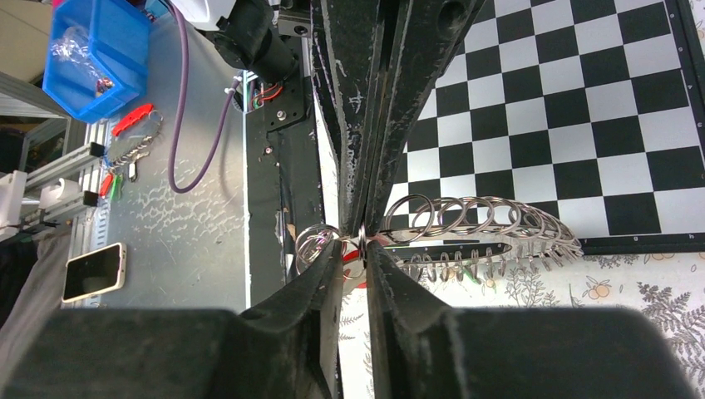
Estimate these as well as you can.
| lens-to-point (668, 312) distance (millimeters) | 290 |
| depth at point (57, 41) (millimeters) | 682 |
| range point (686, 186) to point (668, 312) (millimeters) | 104 |
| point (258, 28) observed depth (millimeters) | 445 |
